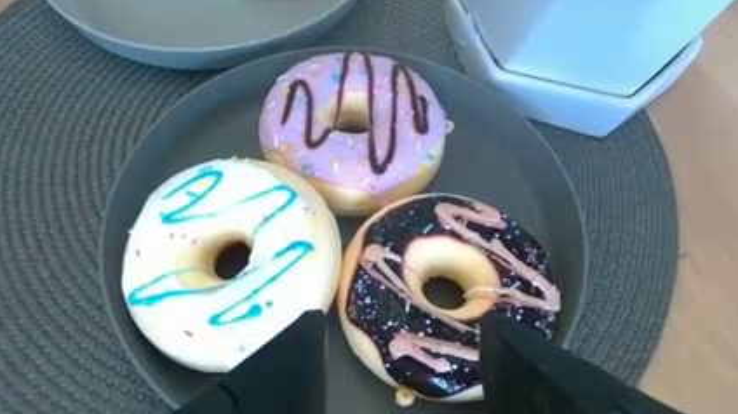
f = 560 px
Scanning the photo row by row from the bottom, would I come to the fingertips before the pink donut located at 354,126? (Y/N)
Y.

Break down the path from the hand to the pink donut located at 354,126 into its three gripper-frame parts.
Left: 1.2 cm, up: 2.0 cm, forward: 16.5 cm.

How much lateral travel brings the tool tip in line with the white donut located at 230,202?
Left: 6.0 cm.

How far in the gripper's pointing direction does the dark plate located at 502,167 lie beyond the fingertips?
Around 17.2 cm.

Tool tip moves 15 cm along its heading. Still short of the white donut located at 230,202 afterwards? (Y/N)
N.

